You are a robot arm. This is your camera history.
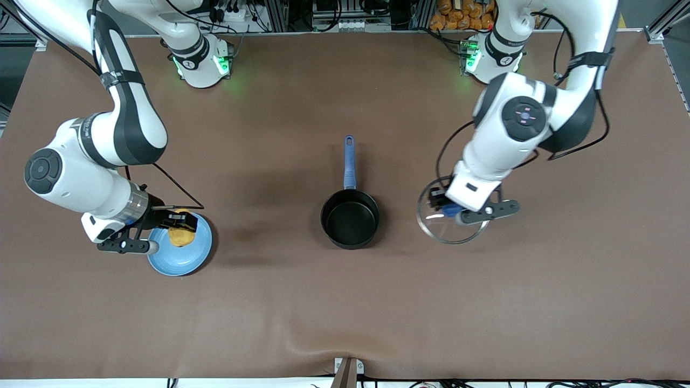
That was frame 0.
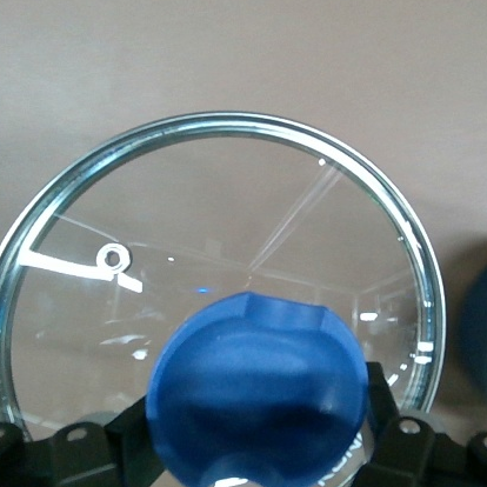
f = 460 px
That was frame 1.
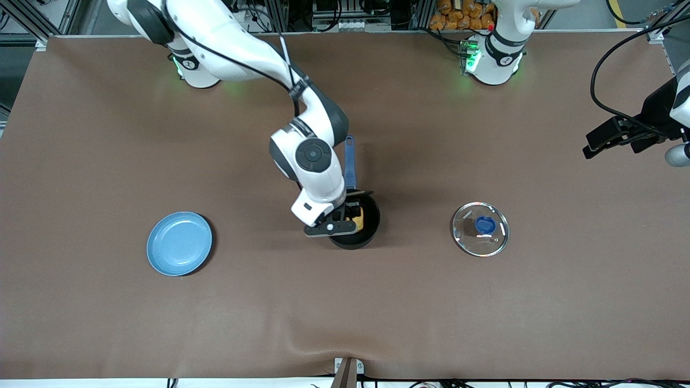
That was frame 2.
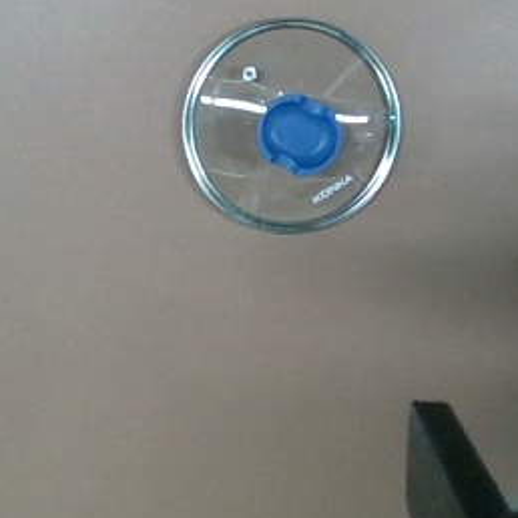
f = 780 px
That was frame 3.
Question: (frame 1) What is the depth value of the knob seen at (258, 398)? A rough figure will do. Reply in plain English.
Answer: From the lens, the knob seen at (258, 398) is about 5 in away.

